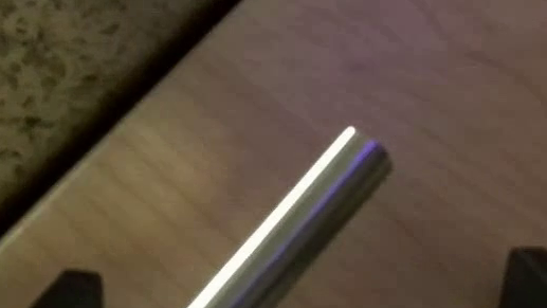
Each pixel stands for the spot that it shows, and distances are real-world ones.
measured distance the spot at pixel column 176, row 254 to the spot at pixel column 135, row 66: 4.2 cm
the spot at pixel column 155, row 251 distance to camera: 15.7 cm
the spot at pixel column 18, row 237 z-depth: 15.4 cm
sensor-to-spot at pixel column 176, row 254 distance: 15.8 cm
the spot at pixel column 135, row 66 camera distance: 16.8 cm
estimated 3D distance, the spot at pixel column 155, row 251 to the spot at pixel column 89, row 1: 5.7 cm
